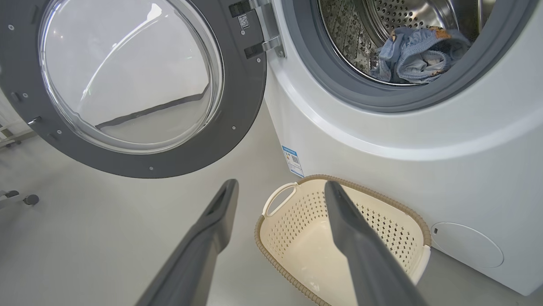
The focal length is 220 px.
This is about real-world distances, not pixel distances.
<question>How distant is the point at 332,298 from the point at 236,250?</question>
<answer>Approx. 9.9 inches.</answer>
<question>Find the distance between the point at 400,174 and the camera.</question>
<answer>Approx. 13.9 inches.</answer>
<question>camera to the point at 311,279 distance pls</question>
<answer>Approx. 17.8 inches.</answer>
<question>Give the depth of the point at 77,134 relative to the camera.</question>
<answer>Approx. 14.0 inches.</answer>
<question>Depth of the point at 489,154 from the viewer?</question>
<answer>Approx. 9.3 inches.</answer>
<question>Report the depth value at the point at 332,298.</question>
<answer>Approx. 16.3 inches.</answer>
